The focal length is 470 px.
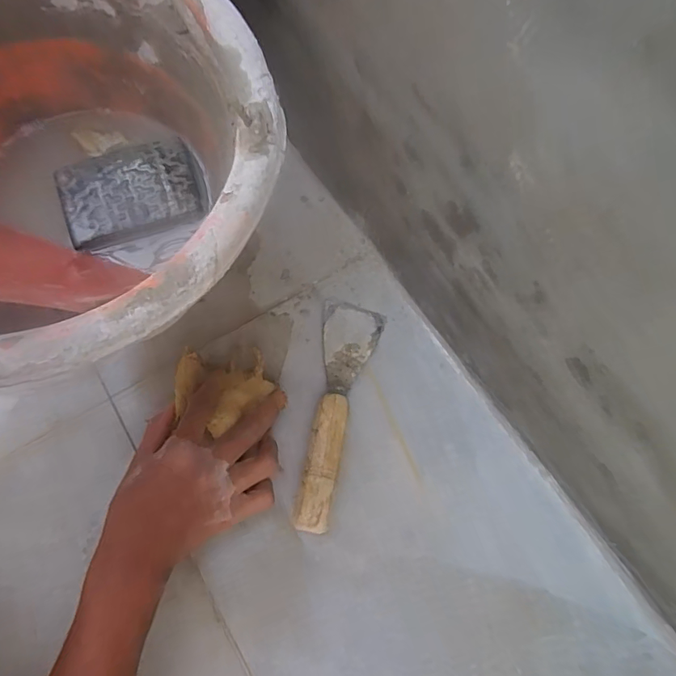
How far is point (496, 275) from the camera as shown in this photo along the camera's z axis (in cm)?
36.5

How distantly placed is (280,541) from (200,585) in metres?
0.078

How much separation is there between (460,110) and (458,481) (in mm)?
325

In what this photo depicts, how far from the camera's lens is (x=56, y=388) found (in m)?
0.459

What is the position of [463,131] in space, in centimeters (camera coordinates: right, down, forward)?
(8.3, -13.6, 31.1)

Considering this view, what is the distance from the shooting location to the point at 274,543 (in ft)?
1.404

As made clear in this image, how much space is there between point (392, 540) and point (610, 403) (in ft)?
0.730

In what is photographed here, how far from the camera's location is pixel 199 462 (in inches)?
14.37

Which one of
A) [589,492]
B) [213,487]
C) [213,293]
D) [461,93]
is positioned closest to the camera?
[461,93]

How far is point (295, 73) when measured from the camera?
47.5 centimetres

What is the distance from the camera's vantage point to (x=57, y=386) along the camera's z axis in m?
0.460

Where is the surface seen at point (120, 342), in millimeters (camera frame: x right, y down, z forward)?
(-89, 2, 195)

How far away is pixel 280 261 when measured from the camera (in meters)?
0.528

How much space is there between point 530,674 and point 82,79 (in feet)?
1.890

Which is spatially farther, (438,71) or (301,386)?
(301,386)

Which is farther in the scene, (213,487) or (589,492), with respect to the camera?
(589,492)

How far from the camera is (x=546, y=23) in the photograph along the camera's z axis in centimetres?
22.5

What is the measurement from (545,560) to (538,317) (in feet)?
0.780

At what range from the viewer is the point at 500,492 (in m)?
0.452

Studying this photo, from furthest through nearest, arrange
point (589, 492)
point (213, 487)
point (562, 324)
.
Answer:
1. point (589, 492)
2. point (213, 487)
3. point (562, 324)

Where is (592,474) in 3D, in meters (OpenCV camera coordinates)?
(0.215, 0.115, 0.398)

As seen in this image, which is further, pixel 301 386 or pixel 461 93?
pixel 301 386

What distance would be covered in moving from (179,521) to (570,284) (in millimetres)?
321
